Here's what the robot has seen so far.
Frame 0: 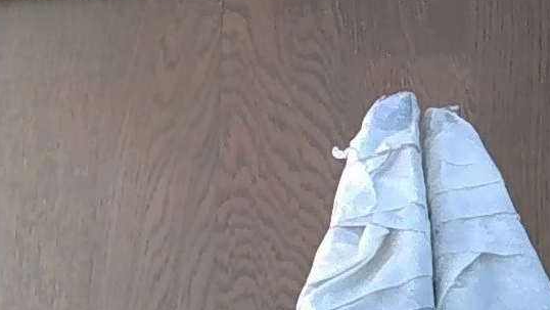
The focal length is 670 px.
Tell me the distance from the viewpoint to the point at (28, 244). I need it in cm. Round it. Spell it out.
seventy-one centimetres
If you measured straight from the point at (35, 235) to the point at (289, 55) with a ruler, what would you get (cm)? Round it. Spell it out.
thirty-two centimetres
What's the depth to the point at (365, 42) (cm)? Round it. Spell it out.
sixty-eight centimetres
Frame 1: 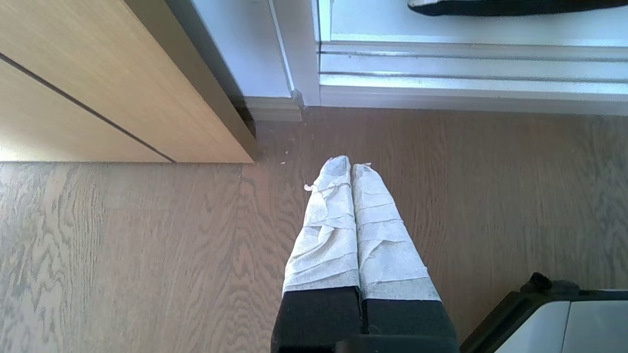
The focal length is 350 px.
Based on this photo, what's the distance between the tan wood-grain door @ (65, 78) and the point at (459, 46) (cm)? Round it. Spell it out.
sixty-one centimetres
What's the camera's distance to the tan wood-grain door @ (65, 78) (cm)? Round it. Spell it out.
thirty-six centimetres
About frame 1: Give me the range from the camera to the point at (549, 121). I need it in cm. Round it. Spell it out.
sixty-eight centimetres
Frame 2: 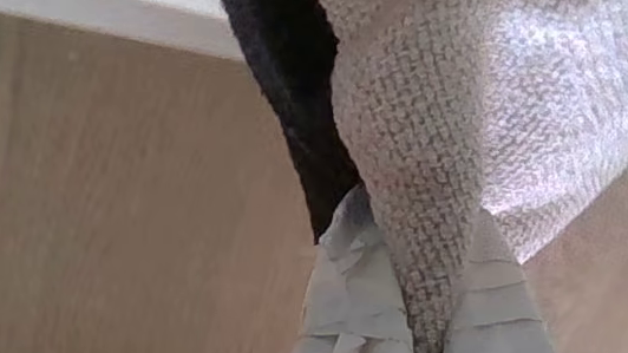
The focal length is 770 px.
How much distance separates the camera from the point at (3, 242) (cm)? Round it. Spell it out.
thirty-four centimetres
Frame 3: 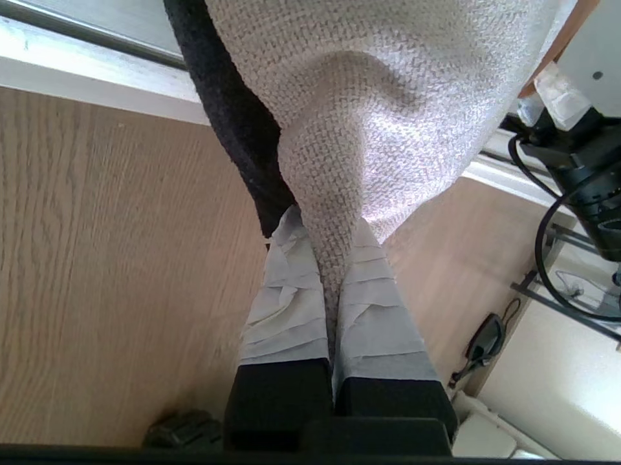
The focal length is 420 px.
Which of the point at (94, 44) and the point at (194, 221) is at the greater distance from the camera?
the point at (194, 221)
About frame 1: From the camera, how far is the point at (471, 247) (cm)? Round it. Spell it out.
sixty-three centimetres
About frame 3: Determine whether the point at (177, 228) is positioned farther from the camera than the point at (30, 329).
yes
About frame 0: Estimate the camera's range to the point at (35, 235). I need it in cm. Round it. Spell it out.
seventy-one centimetres
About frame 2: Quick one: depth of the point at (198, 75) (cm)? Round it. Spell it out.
thirty-eight centimetres
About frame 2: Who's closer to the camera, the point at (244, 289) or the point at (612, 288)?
the point at (244, 289)
